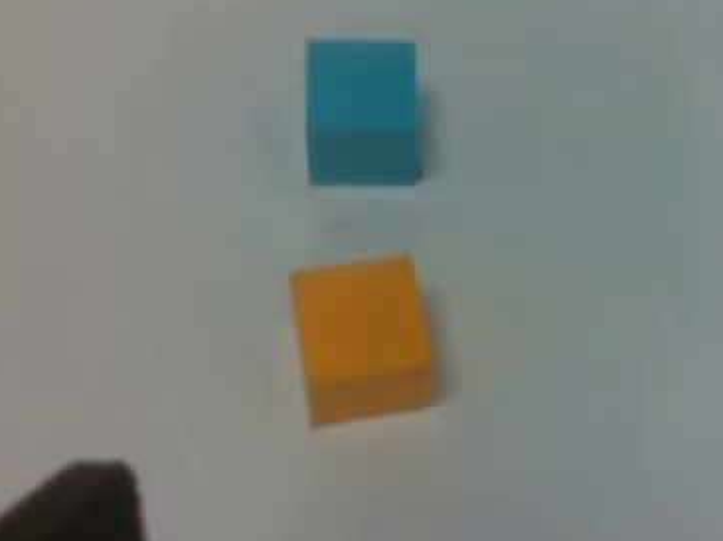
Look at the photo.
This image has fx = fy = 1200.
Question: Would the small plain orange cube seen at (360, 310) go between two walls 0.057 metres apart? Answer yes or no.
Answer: Yes.

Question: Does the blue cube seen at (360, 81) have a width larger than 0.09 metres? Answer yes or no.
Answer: No.

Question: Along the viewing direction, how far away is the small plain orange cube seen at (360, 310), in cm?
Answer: 38.4 centimetres.

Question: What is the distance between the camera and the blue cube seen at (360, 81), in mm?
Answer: 439 millimetres.

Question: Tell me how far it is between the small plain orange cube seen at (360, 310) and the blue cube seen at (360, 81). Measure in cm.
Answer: 9.6 centimetres.

